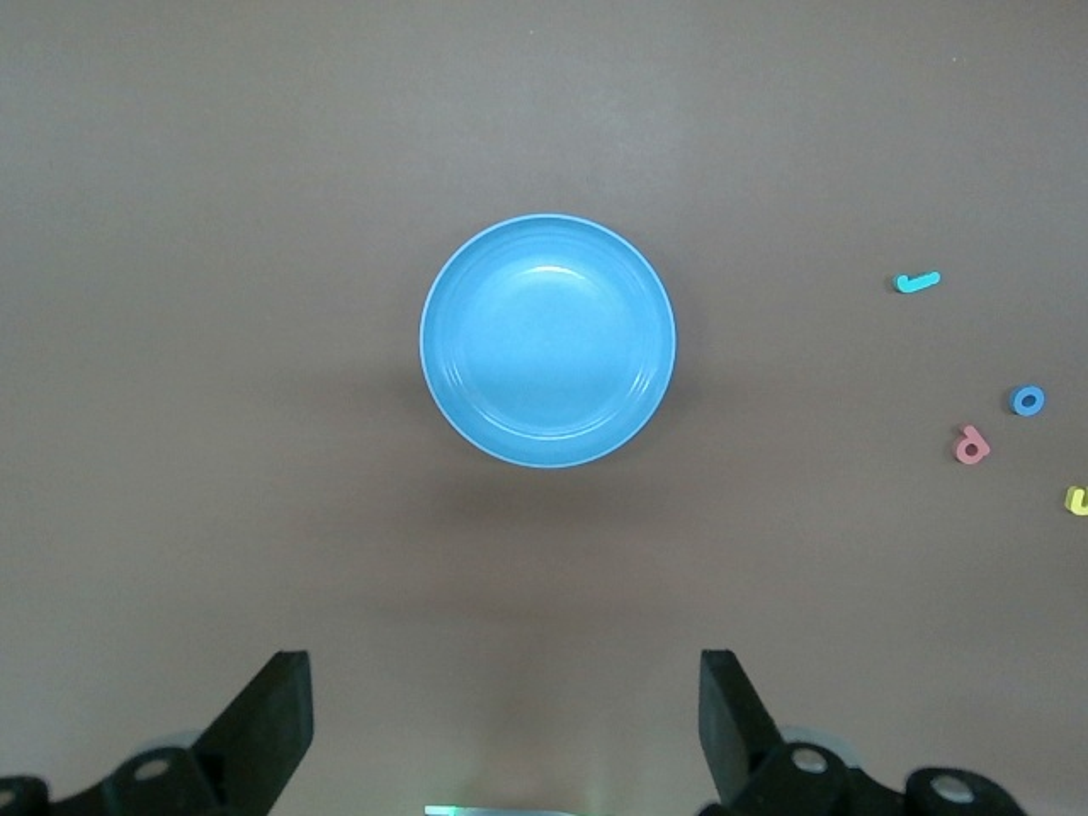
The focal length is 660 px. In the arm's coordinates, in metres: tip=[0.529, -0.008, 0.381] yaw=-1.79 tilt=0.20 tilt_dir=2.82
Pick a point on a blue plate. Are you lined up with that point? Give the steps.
Blue plate: at (548, 340)
Spot straight below the gripper: (545, 358)
Error right in the picture ≈ 0.002 m
Error up in the picture ≈ 0.015 m
Picture right, in the arm's axes = (cos(yaw), sin(yaw)) = (cos(-1.79), sin(-1.79)) = (-0.217, -0.976)
Picture up, in the arm's axes = (-sin(yaw), cos(yaw)) = (0.976, -0.217)
Move = error right · picture right + error up · picture up = 0.002 · (-0.217, -0.976) + 0.015 · (0.976, -0.217) = (0.014, -0.005) m
Target = tip + move = (0.529, -0.008) + (0.014, -0.005) = (0.543, -0.013) m
Length of the move = √(0.014² + (-0.005)²) = 0.015 m
Lined up (within 0.02 m)? 0.015 < 0.02, so yes
